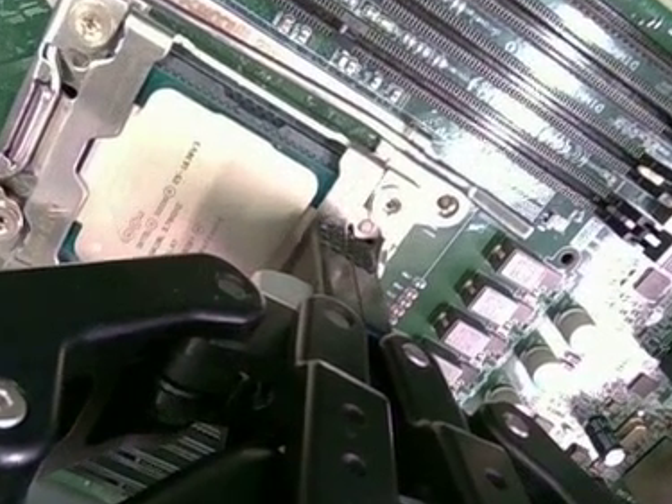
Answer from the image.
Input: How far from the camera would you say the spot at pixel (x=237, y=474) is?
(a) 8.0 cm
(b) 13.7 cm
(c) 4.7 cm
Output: a
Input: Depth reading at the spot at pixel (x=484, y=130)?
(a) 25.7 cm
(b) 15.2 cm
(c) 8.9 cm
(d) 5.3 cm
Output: b
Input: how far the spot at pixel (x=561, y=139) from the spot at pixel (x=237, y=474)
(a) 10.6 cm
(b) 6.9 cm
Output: a
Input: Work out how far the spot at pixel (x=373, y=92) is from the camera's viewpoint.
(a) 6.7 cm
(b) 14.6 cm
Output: b
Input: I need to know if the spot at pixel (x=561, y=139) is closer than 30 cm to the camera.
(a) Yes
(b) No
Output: a
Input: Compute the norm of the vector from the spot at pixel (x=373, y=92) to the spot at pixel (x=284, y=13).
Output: 2.3 cm
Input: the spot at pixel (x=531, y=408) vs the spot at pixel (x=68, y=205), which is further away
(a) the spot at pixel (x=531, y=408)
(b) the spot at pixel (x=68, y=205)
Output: a
